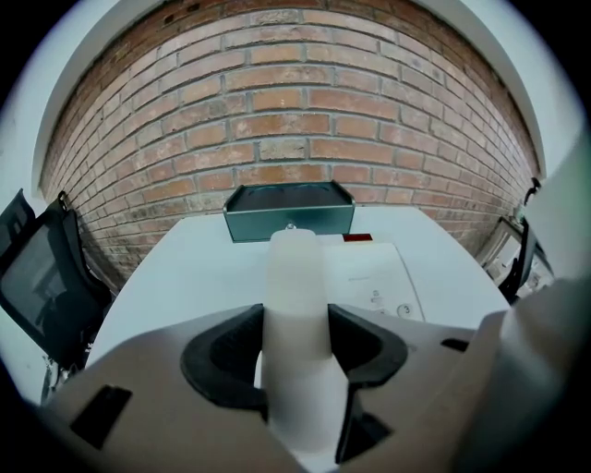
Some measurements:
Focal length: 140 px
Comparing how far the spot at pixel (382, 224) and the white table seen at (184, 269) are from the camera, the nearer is the white table seen at (184, 269).
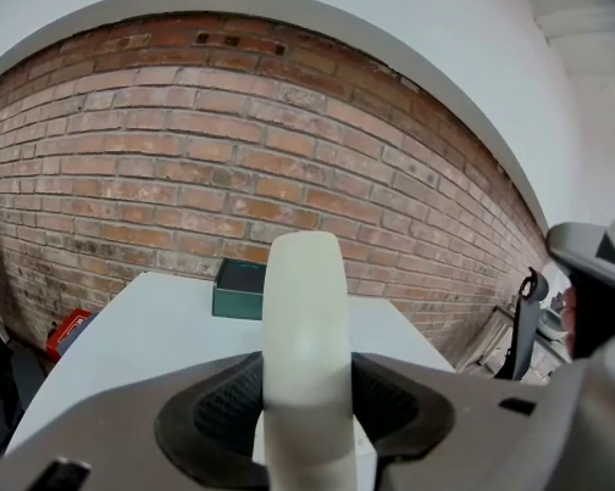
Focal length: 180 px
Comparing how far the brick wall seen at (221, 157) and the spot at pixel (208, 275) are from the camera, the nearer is the brick wall seen at (221, 157).
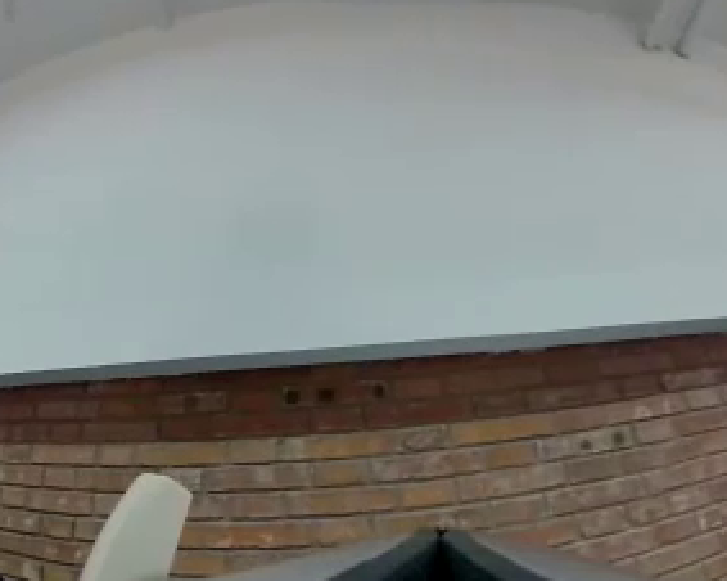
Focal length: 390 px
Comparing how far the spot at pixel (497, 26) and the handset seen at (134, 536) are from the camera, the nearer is the handset seen at (134, 536).
